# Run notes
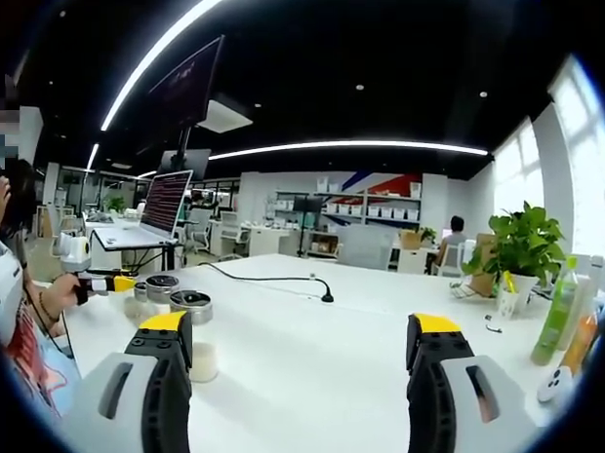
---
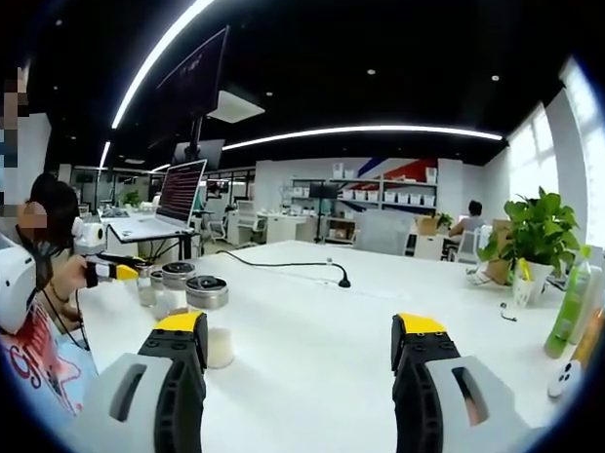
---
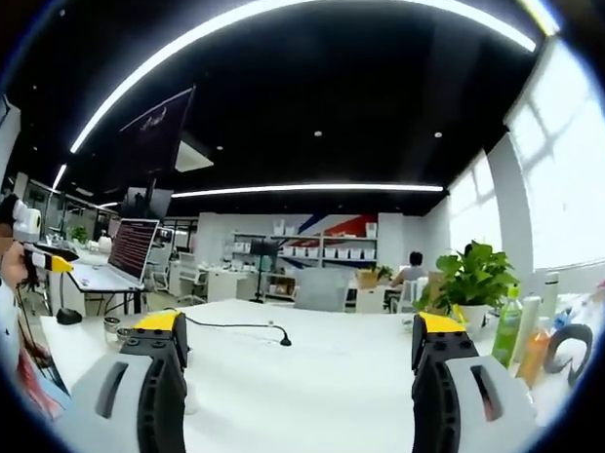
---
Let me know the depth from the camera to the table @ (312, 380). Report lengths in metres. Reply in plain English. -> The table @ (312, 380) lies at roughly 0.37 m from the camera.
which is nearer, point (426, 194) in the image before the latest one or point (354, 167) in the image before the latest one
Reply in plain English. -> Depth-wise, of point (426, 194) in the image before the latest one and point (354, 167) in the image before the latest one, the nearer is point (426, 194) in the image before the latest one.
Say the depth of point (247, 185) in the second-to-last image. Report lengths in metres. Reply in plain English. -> Looking through the camera, point (247, 185) in the second-to-last image is about 5.63 m away.
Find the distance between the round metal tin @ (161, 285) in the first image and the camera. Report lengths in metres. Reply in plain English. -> From the lens, the round metal tin @ (161, 285) in the first image is about 0.22 m away.
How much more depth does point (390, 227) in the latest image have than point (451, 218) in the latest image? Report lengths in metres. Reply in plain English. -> The additional distance from the camera to point (390, 227) in the latest image, beyond point (451, 218) in the latest image, is 1.69 m.
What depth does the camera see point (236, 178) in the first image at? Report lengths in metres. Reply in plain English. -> Point (236, 178) in the first image has a depth from the camera of 5.93 m.
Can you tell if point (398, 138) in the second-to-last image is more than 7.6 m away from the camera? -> No.
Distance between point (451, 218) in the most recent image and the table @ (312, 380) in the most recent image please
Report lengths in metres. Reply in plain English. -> The distance of point (451, 218) in the most recent image from the table @ (312, 380) in the most recent image is about 4.41 m.
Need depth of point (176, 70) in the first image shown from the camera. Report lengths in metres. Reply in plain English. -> The camera is separated from point (176, 70) in the first image shown by 0.55 m.
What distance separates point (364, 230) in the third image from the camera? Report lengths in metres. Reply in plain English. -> Point (364, 230) in the third image sits 5.33 m from the camera.
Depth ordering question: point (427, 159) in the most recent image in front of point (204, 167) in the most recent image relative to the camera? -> Yes.
